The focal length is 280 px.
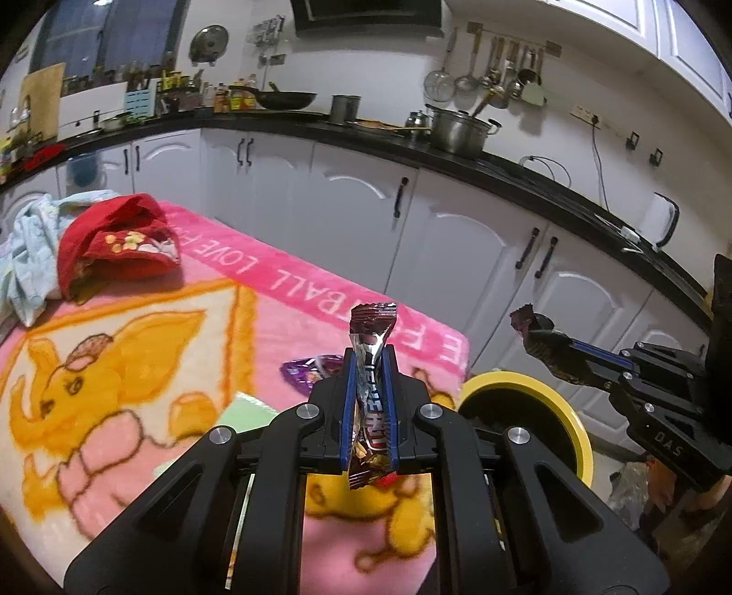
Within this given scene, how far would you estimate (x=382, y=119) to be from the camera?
1.22 metres

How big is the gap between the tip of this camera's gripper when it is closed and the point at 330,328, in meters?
0.22

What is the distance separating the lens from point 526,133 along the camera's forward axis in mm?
924

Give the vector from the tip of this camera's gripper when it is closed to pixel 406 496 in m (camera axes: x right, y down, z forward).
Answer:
(0.035, 0.140, 0.060)

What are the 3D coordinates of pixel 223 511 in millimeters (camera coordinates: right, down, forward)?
(-33, 51, 44)

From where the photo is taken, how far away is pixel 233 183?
1180 mm

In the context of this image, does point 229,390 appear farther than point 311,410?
Yes

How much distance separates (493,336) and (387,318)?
2.665 ft

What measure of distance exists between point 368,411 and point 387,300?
0.33m

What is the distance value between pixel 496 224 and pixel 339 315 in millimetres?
540

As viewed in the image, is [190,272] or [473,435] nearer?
[473,435]

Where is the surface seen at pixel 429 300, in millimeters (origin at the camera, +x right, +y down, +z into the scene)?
(207, 32, 902)

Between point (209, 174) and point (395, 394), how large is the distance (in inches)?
62.66

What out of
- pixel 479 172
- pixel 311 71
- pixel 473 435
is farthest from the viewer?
pixel 311 71

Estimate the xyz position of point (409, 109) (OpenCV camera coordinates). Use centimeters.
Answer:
(21.0, -86.4, 112.9)

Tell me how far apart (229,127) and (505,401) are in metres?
1.44

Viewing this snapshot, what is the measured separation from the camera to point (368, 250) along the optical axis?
0.94 m

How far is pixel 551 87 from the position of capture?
0.75m

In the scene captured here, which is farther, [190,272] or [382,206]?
[382,206]

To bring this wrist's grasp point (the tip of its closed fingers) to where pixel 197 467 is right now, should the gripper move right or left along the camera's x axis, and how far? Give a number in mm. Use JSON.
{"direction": "left", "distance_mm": 42}

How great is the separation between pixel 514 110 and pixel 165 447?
1424 millimetres

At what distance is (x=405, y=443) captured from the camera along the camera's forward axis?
0.221ft

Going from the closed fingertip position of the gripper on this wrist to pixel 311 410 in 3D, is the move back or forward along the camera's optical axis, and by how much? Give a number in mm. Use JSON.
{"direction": "back", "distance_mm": 52}

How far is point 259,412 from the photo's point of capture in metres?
0.21

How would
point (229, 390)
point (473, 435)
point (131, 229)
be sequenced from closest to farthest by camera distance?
1. point (473, 435)
2. point (229, 390)
3. point (131, 229)

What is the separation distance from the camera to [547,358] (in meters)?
0.14

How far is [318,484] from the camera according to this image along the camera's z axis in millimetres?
191
